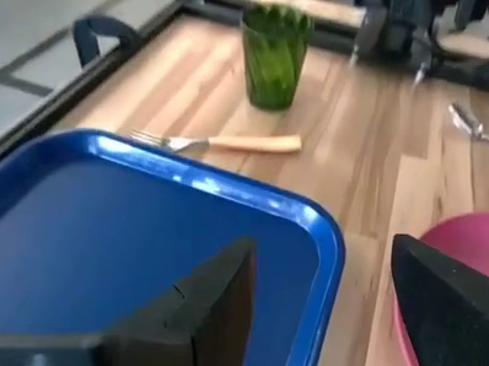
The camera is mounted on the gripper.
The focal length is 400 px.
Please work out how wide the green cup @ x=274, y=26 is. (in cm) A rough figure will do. Around 7 centimetres.
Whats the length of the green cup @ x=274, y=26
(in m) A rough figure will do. Around 0.13 metres.
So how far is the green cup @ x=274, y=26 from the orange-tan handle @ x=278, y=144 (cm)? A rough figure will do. Around 15 centimetres.
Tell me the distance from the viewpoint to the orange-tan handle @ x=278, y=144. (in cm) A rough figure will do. Around 48 centimetres.
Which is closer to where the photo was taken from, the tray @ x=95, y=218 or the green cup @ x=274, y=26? The tray.
